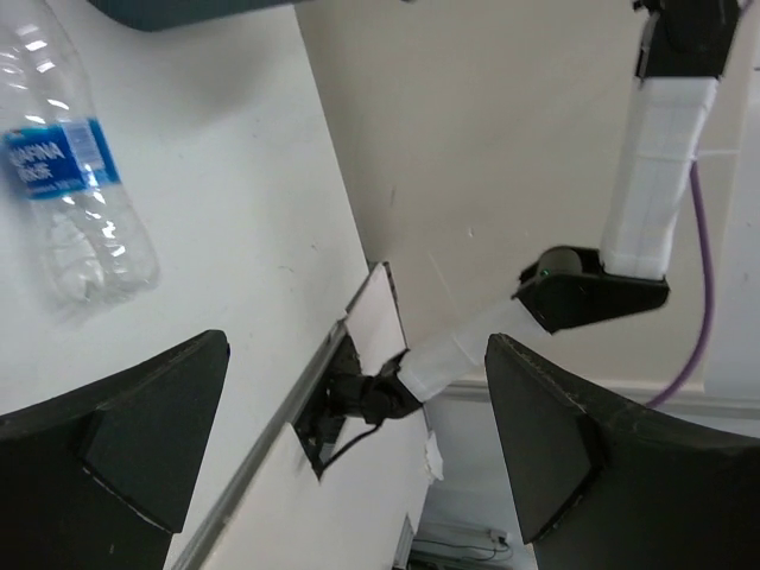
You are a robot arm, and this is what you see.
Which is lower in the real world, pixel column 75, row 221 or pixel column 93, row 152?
Pixel column 75, row 221 is lower.

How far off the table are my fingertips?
The tips are 27.5cm up.

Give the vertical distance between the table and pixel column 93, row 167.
Its height is 5.6cm.

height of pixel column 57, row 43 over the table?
Its height is 2.7cm.

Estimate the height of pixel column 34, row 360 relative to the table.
It's 0.0cm up.

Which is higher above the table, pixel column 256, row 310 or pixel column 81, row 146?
It's pixel column 81, row 146.

